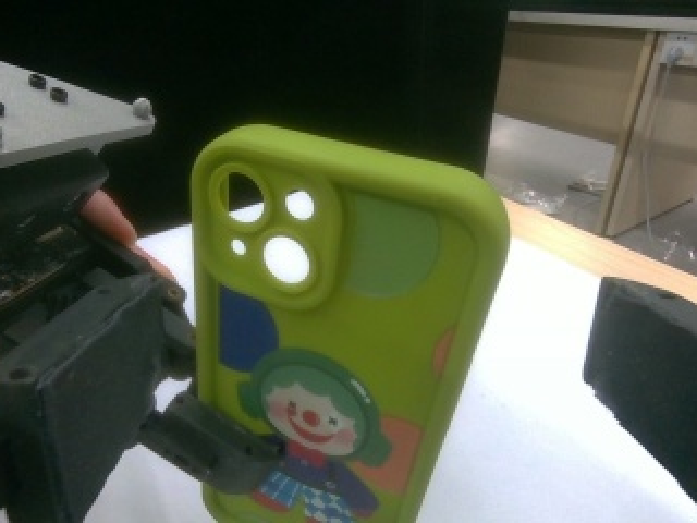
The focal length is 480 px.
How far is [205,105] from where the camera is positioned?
1.014 metres

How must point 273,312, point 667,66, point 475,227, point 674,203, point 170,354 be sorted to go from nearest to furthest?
point 475,227, point 273,312, point 170,354, point 667,66, point 674,203

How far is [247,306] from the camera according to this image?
10.8 centimetres

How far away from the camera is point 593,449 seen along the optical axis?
258 millimetres

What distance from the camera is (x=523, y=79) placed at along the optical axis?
5.924 feet

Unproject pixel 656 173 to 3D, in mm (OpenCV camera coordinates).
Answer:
(1048, -301, 1644)

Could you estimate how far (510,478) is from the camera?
245 millimetres

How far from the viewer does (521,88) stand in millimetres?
1831

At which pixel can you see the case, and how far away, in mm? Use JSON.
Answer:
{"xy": [360, 327], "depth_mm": 95}

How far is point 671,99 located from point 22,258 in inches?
68.06

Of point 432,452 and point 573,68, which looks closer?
point 432,452

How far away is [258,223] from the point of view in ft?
0.297

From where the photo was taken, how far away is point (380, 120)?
1438 millimetres

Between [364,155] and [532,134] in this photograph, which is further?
[532,134]

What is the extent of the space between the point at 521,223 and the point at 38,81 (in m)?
0.481

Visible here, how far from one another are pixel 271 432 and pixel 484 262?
86mm

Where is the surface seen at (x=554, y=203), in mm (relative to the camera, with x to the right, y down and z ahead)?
(834, -235, 1953)

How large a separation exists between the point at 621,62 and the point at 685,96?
215mm
